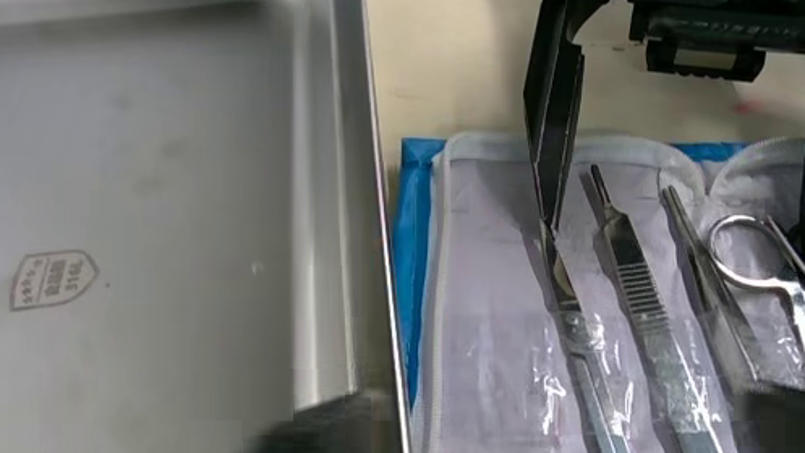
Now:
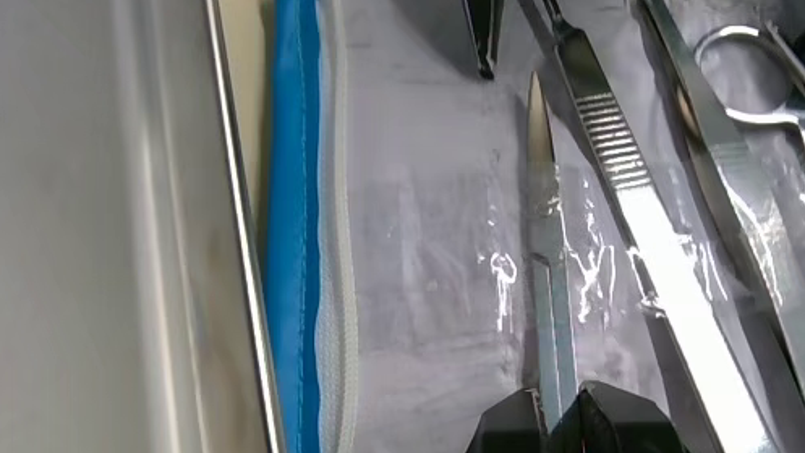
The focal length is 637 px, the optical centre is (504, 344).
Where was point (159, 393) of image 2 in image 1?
hidden
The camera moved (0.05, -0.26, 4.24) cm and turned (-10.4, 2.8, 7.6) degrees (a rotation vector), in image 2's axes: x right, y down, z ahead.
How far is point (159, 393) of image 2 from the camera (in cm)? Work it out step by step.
Same point in image 1: hidden, so can't triangulate
Estimated depth ~ 10.6 cm
